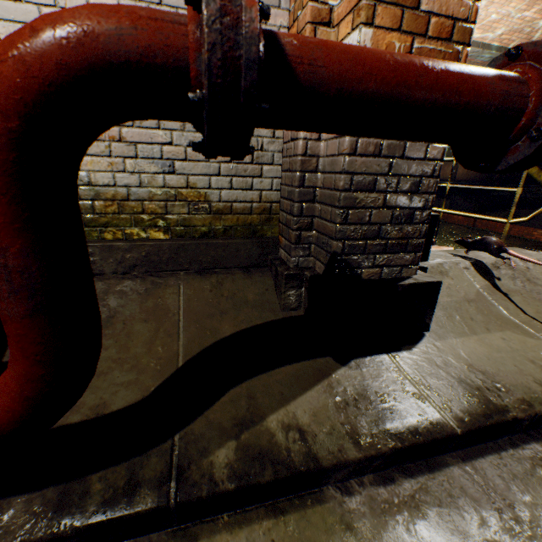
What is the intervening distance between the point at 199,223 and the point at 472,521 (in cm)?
212

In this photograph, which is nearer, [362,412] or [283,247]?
[362,412]

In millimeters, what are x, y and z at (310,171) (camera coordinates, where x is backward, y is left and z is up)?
(-1727, -251, 634)

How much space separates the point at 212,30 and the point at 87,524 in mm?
1409

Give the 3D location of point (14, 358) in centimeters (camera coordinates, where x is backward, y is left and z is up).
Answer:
(-73, 69, -24)

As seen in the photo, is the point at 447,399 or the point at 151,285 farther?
the point at 151,285

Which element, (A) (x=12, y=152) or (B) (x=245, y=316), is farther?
(B) (x=245, y=316)

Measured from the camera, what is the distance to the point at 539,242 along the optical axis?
10945 millimetres

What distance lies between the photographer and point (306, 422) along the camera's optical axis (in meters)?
1.25

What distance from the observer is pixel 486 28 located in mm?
6605

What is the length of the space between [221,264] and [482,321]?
2.06 meters

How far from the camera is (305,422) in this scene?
1.25 m

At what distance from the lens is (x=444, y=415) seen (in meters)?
1.32

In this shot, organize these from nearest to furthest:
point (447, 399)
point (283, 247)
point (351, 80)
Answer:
point (351, 80), point (447, 399), point (283, 247)

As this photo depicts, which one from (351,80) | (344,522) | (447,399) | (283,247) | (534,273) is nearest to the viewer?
(351,80)

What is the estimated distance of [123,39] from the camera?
55cm

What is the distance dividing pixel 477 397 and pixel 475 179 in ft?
51.1

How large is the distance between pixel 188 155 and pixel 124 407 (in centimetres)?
157

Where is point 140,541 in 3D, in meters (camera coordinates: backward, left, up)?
(-0.93, 0.45, -0.93)

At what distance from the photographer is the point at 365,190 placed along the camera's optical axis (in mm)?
1557

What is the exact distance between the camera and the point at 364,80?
0.69 meters

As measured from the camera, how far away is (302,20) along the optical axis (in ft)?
4.96

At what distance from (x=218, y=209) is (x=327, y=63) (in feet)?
4.92
